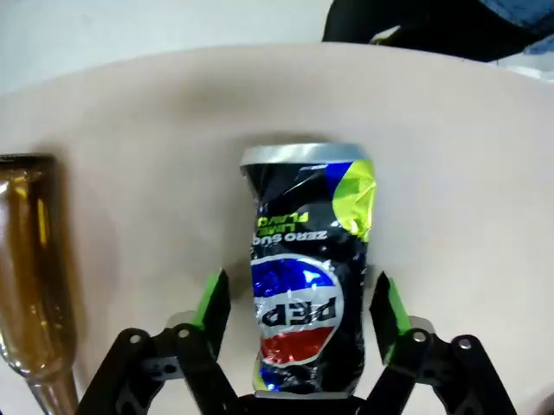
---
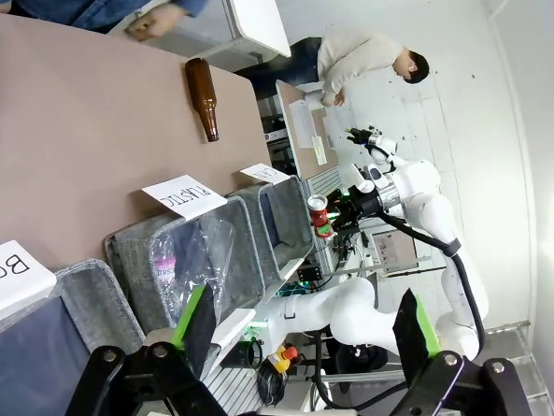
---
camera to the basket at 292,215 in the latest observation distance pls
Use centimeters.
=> 93.2
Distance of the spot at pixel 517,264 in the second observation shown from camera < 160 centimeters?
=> No.
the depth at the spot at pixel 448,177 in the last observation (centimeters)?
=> 263.6
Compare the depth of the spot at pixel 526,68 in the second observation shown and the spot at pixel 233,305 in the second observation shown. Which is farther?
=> spot at pixel 526,68 in the second observation shown
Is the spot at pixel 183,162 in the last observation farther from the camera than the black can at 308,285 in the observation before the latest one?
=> Yes.
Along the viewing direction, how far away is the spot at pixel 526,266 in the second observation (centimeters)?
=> 248.6
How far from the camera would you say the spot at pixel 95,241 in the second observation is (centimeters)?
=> 46.2
